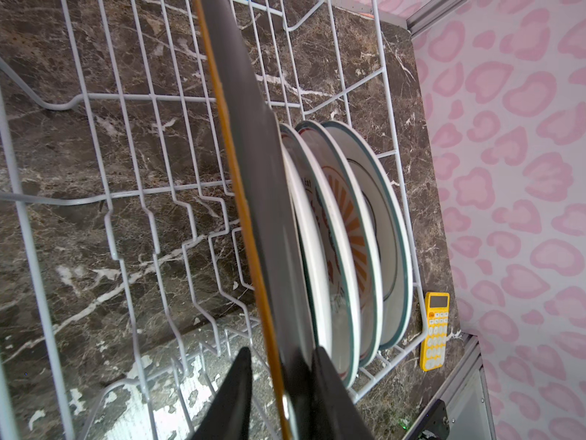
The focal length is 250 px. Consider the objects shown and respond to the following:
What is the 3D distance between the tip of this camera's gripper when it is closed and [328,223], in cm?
6.7

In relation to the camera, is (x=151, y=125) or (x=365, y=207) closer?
(x=365, y=207)

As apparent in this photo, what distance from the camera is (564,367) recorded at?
1.806 feet

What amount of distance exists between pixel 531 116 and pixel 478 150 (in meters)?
0.096

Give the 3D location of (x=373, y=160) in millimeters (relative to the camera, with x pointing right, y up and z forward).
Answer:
(51, 36, 162)

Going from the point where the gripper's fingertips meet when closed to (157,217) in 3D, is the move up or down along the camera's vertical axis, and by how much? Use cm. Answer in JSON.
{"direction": "up", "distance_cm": 5.3}

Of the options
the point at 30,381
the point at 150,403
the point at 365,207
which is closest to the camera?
the point at 365,207

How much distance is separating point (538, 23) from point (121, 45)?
26.34 inches

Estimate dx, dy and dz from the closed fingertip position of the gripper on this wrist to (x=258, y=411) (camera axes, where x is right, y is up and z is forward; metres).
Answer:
(-0.033, -0.150, 0.181)

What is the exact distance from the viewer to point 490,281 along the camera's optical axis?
61.3cm

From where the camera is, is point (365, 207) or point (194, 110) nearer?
point (365, 207)

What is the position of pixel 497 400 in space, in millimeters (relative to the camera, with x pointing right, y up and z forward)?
(523, -432, 662)

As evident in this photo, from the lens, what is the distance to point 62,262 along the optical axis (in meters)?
0.192

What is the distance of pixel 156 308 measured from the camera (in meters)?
0.230

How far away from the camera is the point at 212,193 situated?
0.881 ft

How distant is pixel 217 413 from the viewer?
0.062m

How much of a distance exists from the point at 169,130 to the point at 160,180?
0.165 ft

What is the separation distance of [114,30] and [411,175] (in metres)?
0.513

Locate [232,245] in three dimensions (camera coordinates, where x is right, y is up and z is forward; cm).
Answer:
(-7.1, -2.7, 27.9)

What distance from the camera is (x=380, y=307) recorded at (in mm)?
140

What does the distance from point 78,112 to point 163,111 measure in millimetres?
70

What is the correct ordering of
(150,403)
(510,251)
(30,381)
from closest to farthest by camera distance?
(30,381) < (150,403) < (510,251)

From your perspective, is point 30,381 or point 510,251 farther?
point 510,251

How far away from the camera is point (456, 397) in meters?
0.565

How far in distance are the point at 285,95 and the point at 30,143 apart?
0.268 meters

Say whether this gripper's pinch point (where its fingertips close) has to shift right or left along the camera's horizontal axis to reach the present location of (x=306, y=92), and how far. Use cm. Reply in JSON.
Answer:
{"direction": "right", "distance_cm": 2.5}

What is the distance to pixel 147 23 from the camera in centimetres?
24.1
